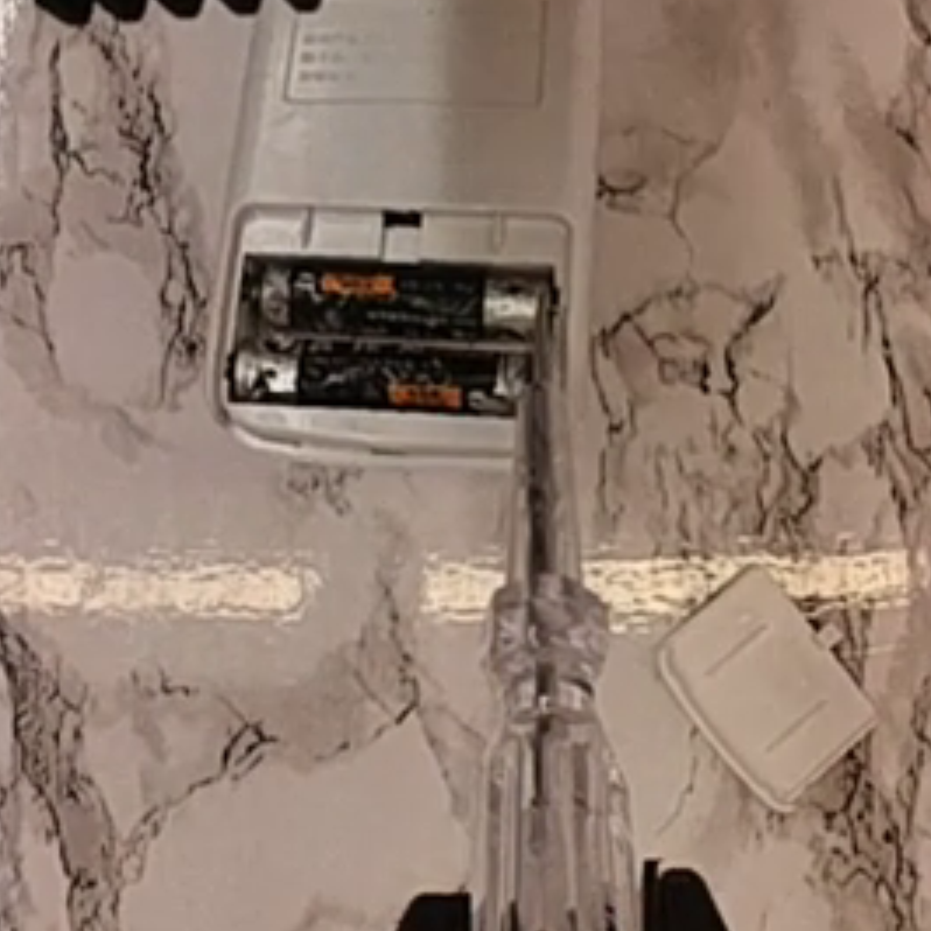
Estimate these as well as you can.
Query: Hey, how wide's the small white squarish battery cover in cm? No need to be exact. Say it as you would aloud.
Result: three centimetres
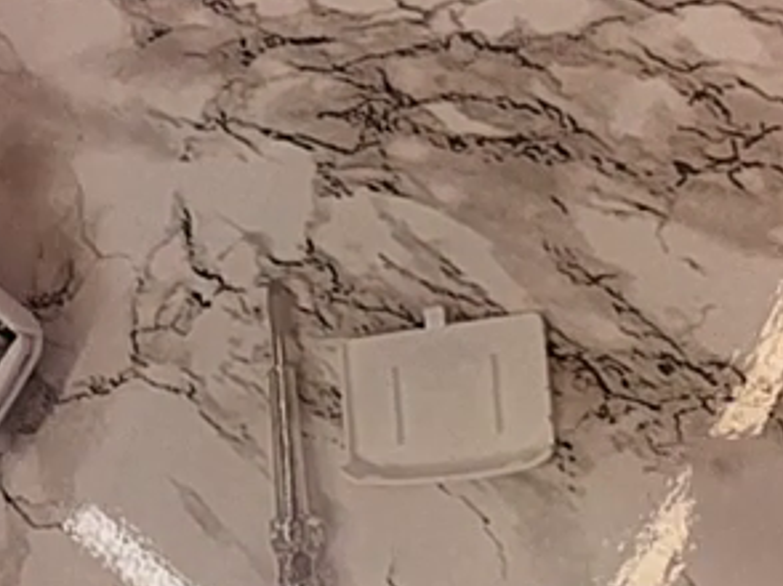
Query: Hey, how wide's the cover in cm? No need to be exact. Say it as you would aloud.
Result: five centimetres
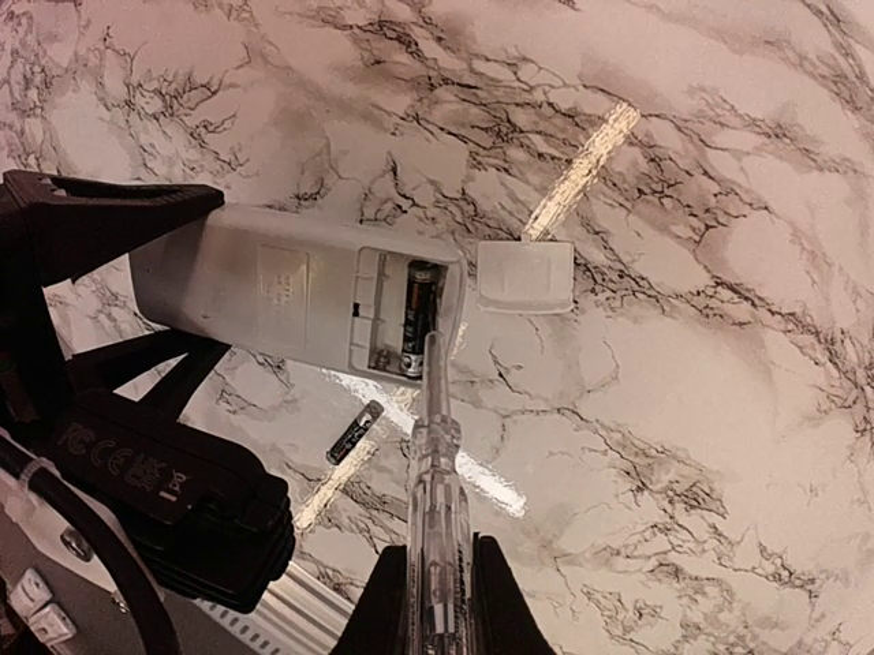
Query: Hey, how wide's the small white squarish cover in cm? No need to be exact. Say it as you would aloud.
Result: five centimetres
